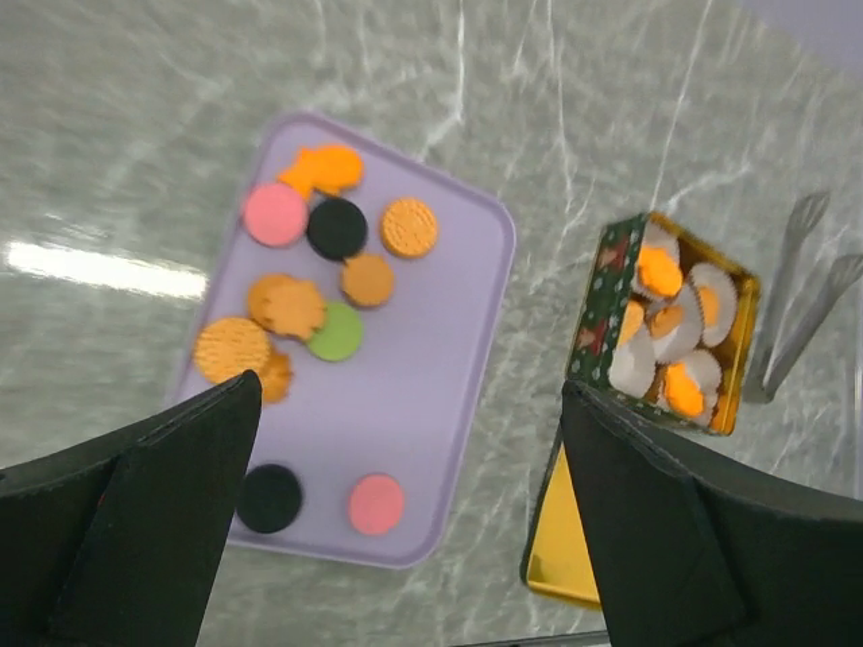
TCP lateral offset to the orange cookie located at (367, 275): 0.043 m left
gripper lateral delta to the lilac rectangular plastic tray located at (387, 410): 0.028 m left
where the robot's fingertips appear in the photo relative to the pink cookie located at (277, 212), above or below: Below
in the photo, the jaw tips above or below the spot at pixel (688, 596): Above
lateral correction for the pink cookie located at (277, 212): Left
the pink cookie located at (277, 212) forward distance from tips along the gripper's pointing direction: 0.217 m
